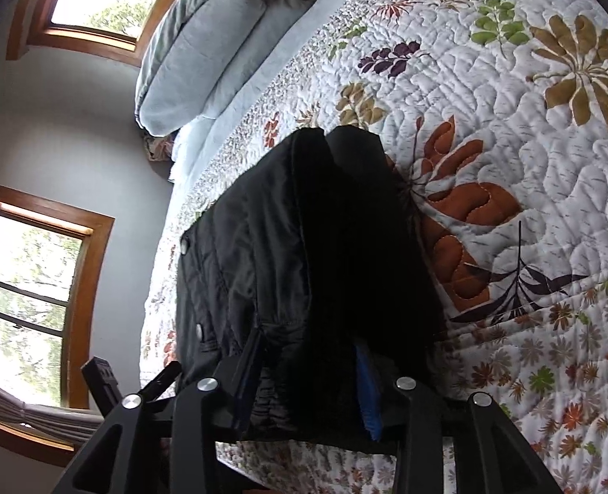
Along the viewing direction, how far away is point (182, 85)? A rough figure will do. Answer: Approximately 31 inches
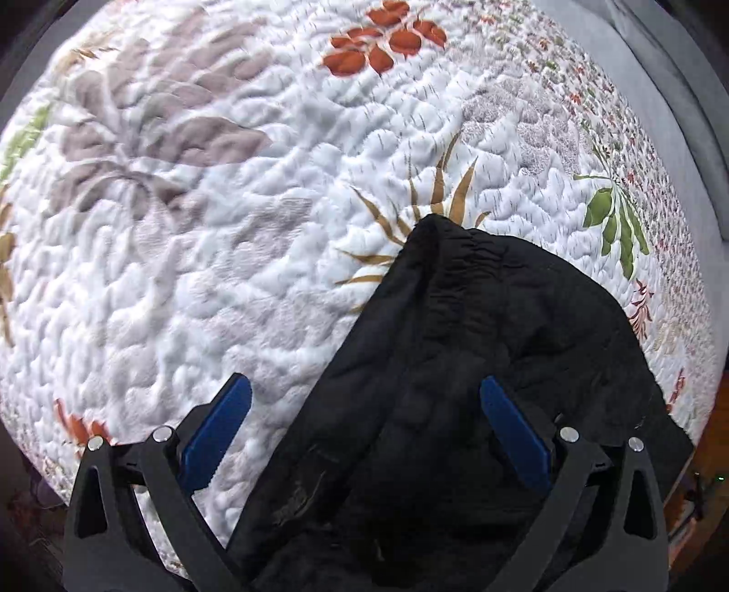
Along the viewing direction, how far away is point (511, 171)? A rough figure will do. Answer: Approximately 9 inches
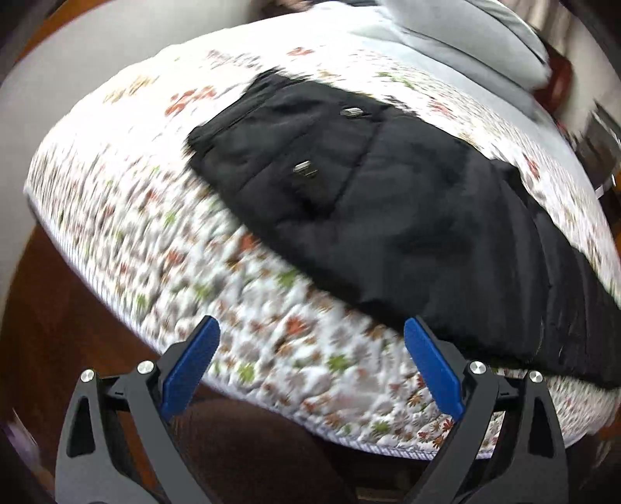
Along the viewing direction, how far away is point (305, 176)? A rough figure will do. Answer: Approximately 6 inches
